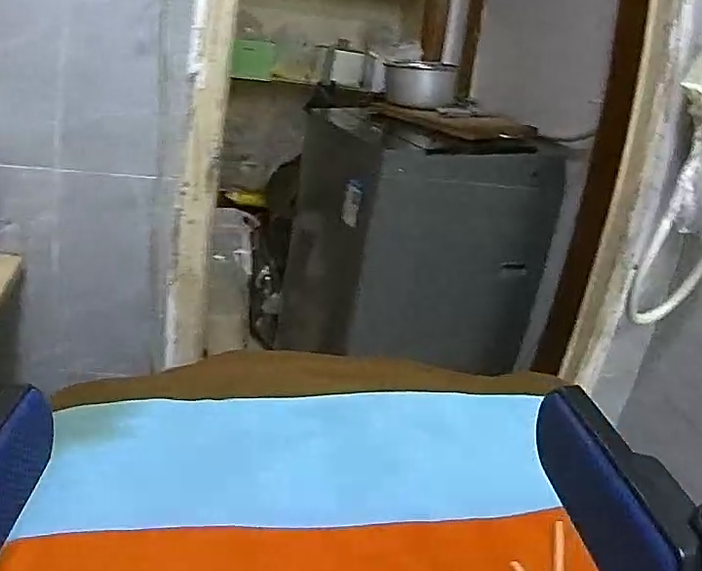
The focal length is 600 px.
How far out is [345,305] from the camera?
133.7cm

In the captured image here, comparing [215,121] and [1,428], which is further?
[215,121]

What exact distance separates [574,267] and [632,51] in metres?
0.41

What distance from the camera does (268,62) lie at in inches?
70.34

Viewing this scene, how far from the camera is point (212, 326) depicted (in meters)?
1.77

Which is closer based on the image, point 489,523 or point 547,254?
point 489,523

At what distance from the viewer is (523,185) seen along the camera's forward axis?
1298mm

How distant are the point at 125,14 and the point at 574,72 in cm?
108.8

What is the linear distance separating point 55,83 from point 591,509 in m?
0.73

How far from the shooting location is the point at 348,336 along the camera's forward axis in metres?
1.33

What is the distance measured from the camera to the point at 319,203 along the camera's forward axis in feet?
4.87

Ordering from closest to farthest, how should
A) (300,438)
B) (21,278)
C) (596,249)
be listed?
(300,438)
(21,278)
(596,249)

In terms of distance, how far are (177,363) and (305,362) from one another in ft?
1.08

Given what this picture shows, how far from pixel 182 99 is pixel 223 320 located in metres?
1.16

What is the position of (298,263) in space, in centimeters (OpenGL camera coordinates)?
(-14.3, 6.1, -164.9)

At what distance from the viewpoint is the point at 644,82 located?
2.897 feet

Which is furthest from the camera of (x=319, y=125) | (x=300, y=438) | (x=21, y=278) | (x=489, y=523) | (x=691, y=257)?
(x=319, y=125)

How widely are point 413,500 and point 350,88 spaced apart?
66.26 inches

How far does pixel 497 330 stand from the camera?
4.768ft

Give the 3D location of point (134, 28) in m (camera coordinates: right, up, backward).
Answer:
(-0.255, 0.302, -0.633)

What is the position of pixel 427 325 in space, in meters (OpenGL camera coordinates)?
(0.175, -0.093, -1.370)

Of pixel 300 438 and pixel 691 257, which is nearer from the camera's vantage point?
pixel 300 438

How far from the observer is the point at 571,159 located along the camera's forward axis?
1328 millimetres
